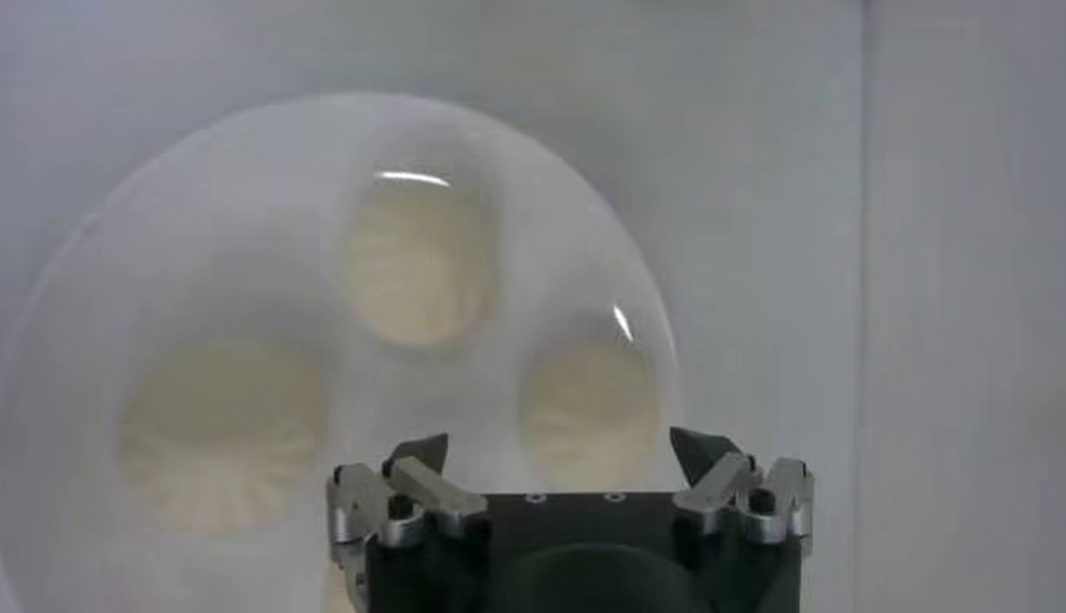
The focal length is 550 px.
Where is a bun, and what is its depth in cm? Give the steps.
Location: (417, 260)
Edge pixels: (403, 344), (433, 175)
Apparent span = √((433 - 403)² + (344 - 175)²) = 172 px
Real span ≈ 9.1 cm
Depth = focal length × real span / apparent span = 550 × 9.1 / 172 = 29.1 cm
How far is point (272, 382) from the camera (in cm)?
26.0
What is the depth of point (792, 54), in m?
0.437
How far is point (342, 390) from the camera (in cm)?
27.4
